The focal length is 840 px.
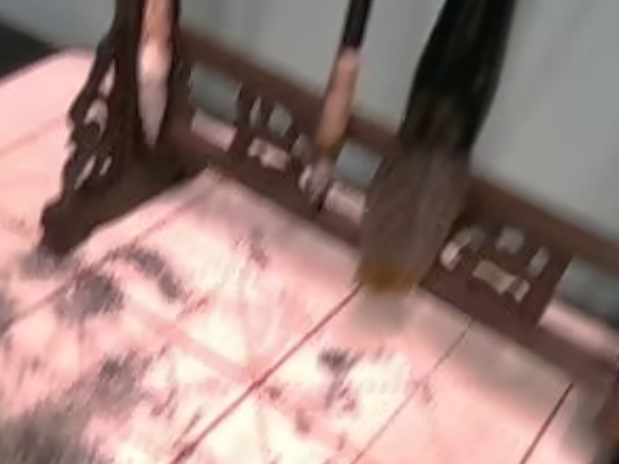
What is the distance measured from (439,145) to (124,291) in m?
0.165

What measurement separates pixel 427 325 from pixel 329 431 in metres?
0.076

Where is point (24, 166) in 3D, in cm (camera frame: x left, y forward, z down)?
(14.4, 41.0, -3.3)

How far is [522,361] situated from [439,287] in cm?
7.9

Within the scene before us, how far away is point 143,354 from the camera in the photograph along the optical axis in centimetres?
33.0

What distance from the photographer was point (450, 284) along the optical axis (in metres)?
0.305

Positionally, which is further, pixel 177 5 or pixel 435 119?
pixel 177 5

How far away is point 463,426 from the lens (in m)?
0.330

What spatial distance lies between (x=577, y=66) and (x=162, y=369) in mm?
210

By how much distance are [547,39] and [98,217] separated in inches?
8.21

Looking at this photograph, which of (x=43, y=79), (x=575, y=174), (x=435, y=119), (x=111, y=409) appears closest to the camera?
(x=435, y=119)

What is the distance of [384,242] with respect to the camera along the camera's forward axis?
278 mm

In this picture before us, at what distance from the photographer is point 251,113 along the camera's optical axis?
1.076ft

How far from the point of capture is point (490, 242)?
0.291m

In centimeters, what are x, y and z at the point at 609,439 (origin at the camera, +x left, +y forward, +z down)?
(-10.0, 28.9, 7.0)

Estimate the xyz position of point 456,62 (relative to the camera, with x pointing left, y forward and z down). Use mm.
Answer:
(-41, 241, -48)

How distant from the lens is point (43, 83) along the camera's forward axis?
46.8 centimetres

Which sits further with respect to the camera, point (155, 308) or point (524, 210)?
point (155, 308)

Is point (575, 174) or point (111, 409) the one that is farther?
point (575, 174)

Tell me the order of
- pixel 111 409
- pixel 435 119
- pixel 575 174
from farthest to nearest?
1. pixel 575 174
2. pixel 111 409
3. pixel 435 119

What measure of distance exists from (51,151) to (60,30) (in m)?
0.127

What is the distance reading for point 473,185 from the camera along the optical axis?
0.921ft

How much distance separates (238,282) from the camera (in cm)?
37.1
